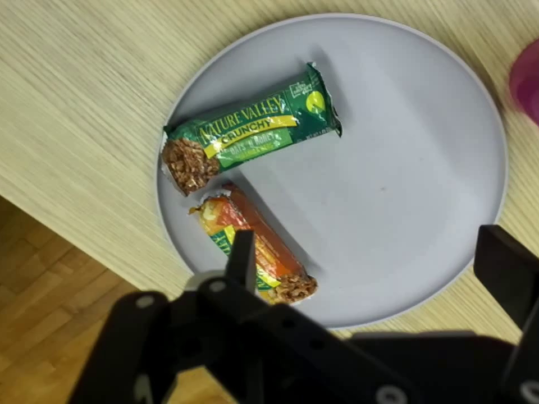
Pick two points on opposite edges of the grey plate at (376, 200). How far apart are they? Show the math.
True size: about 18.2 cm
Edge pixels: (266, 218), (469, 68)
Size in pixels = sqrt((469 - 266)^2 + (218 - 68)^2) = 252 px
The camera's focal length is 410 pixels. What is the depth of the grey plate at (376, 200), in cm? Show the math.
Depth = focal length * true size / size in pixels = 410 * 18.2 / 252 = 29.6 cm
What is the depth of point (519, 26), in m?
0.267
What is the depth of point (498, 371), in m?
0.087
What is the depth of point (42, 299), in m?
1.406
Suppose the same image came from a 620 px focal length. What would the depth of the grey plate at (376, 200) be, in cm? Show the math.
Depth = focal length * true size / size in pixels = 620 * 18.2 / 252 = 44.8 cm
